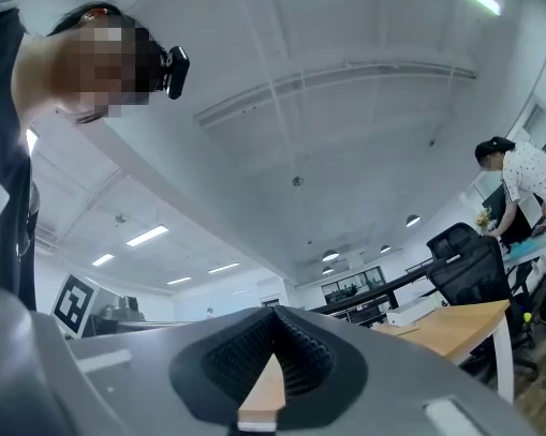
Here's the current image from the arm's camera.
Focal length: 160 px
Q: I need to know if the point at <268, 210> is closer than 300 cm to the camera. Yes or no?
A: no
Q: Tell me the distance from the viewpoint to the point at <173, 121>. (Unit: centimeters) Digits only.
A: 148.6
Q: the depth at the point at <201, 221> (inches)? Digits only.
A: 71.6
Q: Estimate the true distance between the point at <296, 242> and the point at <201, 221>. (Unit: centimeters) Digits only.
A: 408.9
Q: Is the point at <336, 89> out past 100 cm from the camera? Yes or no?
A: yes
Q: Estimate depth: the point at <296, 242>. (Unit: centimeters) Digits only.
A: 547.0
